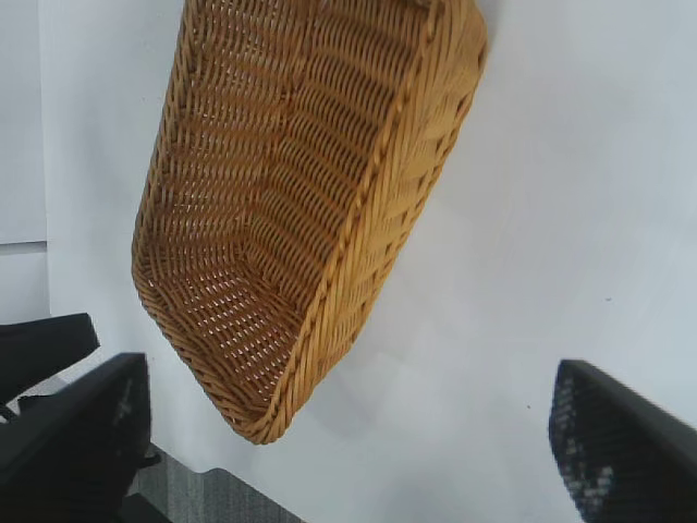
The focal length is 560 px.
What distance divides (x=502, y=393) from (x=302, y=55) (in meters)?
0.25

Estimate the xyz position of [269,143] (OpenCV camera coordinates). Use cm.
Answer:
(-6.0, -7.7, 40.3)

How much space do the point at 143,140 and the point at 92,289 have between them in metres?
0.19

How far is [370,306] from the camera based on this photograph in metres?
0.35

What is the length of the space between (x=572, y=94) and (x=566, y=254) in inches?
3.08

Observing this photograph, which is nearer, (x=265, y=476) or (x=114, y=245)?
(x=265, y=476)

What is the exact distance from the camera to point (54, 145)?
64.4 cm

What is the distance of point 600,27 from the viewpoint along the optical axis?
26.4cm

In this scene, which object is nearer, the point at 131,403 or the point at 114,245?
the point at 131,403

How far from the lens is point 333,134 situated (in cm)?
36.7

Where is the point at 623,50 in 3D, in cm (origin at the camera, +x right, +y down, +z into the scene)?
(12.4, -9.1, 25.9)

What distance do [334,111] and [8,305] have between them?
22.33 inches

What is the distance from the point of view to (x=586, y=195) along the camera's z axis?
0.27 m

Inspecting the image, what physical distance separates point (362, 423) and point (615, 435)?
0.29m

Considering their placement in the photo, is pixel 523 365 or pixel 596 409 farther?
pixel 523 365

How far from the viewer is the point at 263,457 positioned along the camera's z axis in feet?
1.45

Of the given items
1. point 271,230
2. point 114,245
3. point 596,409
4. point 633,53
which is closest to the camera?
point 596,409

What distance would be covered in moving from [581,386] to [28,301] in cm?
76.6

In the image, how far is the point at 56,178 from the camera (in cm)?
64.9

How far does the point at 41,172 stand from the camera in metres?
0.70

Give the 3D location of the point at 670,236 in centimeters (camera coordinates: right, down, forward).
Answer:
(14.2, -0.6, 25.1)

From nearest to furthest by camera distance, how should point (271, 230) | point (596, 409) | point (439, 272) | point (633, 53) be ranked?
point (596, 409) < point (633, 53) < point (439, 272) < point (271, 230)

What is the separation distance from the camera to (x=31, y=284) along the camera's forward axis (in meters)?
0.72
